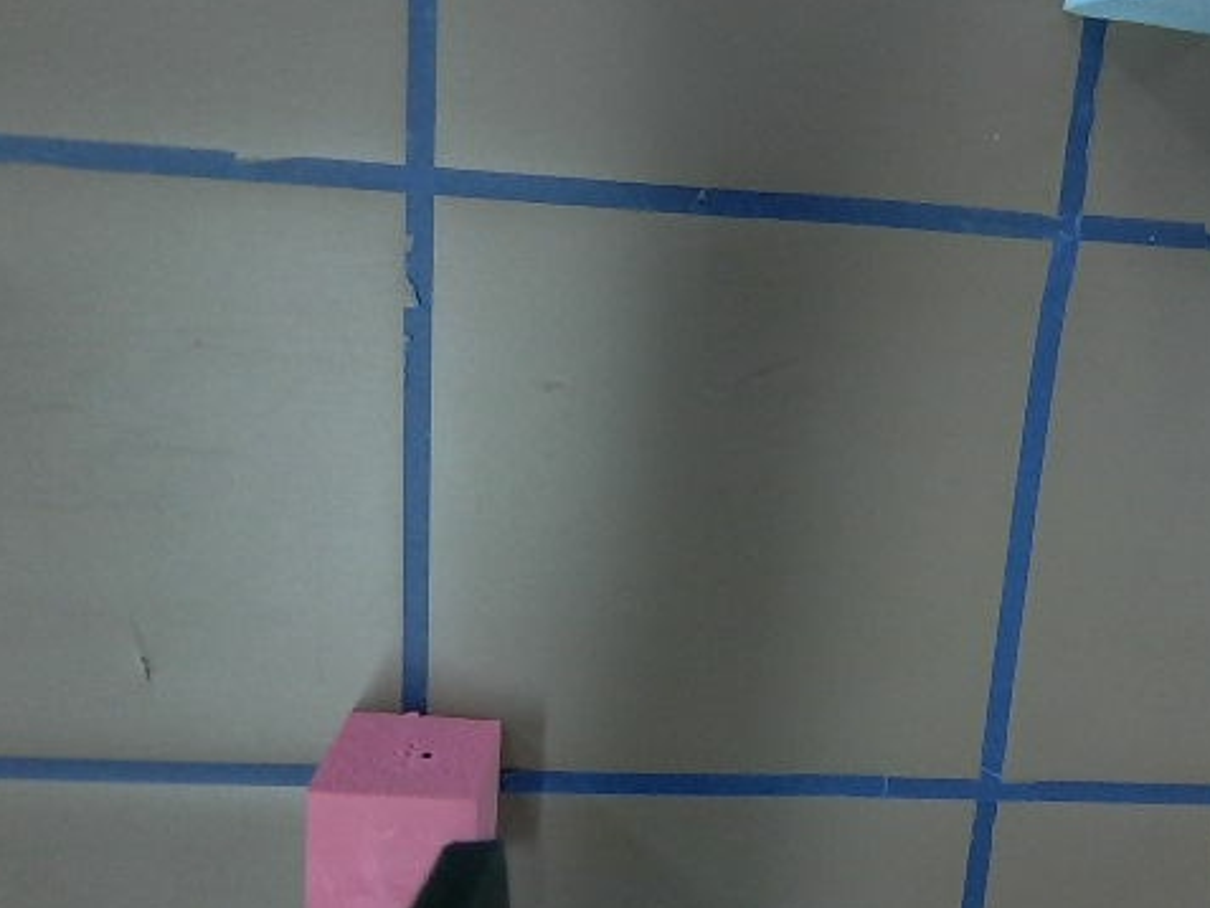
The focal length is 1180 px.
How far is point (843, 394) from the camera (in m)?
0.454
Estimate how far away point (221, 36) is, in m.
0.402
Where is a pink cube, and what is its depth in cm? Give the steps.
Pixel: (407, 787)
Edge pixels: (307, 822), (494, 832)
Span in the image = √((494 − 307)² + (832 − 822)²) = 187 px
Real span ≈ 6.5 cm
Depth = focal length × real span ÷ span in the image = 1180 × 6.5 ÷ 187 = 41.0 cm
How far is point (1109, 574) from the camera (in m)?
0.483
